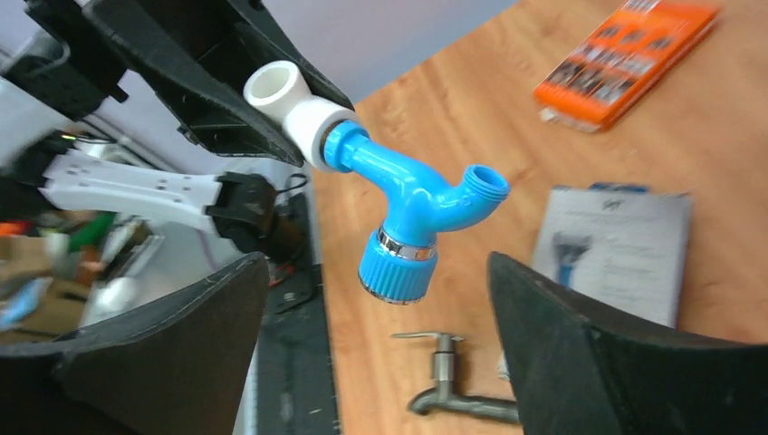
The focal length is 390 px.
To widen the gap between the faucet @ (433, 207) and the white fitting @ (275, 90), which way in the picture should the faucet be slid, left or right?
Right
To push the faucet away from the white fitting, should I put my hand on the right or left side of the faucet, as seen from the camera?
Left
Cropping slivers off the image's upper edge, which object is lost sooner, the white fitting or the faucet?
The white fitting
